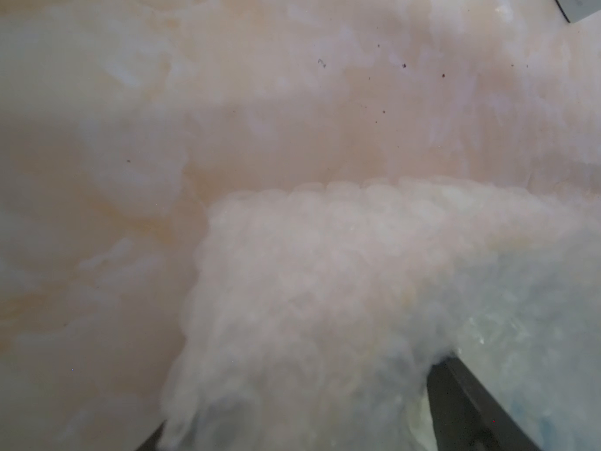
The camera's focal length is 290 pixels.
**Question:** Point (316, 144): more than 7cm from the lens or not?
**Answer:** yes

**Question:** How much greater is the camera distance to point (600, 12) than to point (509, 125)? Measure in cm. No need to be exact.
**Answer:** 4

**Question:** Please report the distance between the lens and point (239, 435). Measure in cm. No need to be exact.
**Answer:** 7

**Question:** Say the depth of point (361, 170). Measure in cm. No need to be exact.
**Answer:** 12

